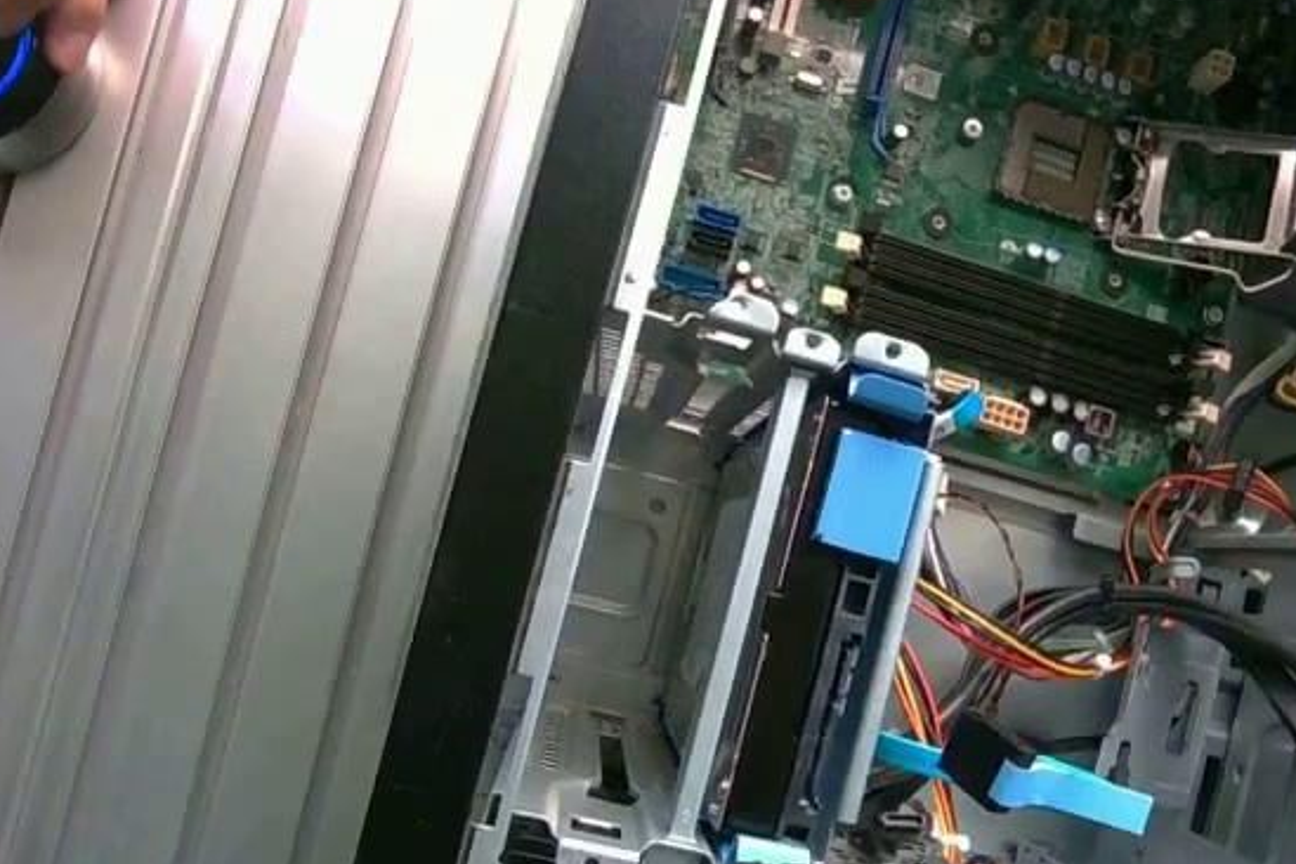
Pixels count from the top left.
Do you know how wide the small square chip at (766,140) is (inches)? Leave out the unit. 0.8
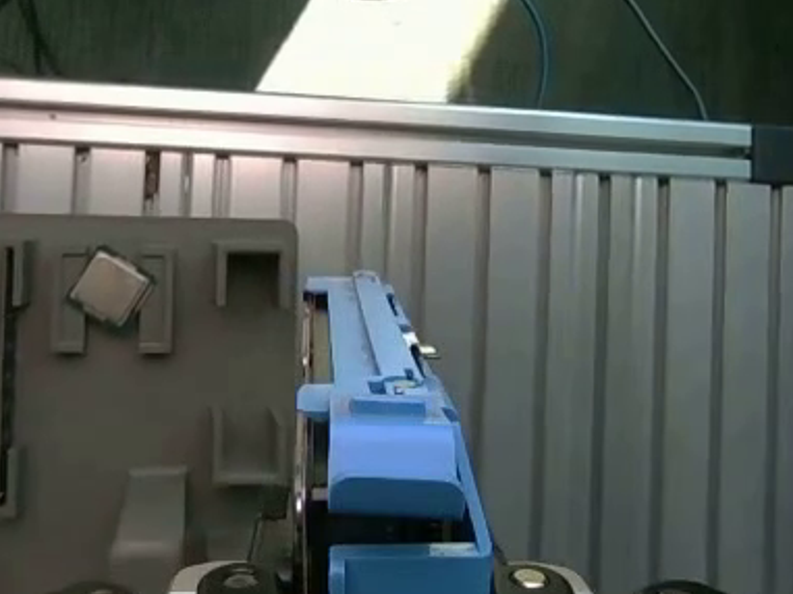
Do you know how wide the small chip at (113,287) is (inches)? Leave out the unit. 1.4
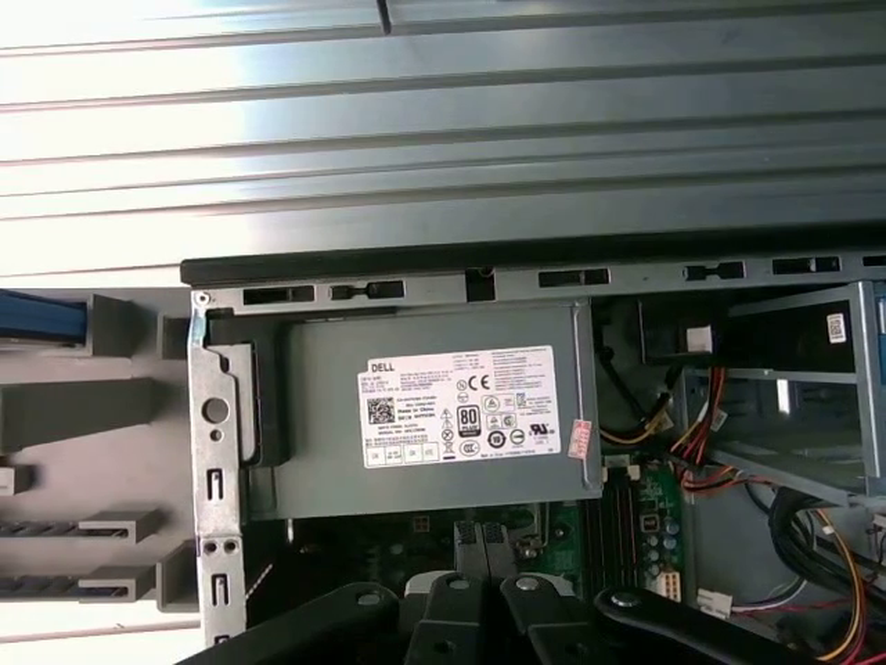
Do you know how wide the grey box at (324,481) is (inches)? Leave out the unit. 3.0
